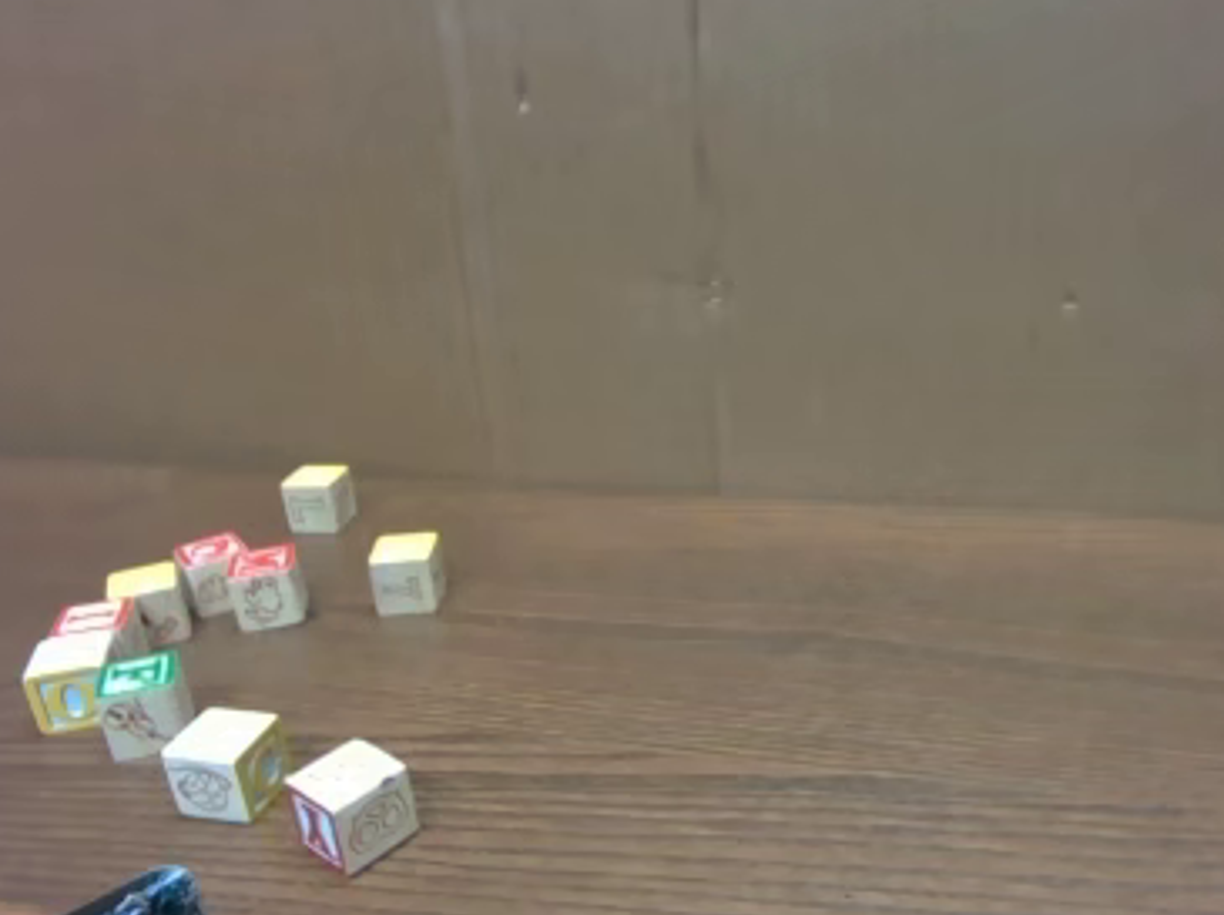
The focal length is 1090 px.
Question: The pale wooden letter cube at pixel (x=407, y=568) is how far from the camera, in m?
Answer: From the lens, the pale wooden letter cube at pixel (x=407, y=568) is about 0.524 meters away.

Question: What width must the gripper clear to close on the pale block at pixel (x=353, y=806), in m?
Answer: In reality, the pale block at pixel (x=353, y=806) is 0.041 meters wide.

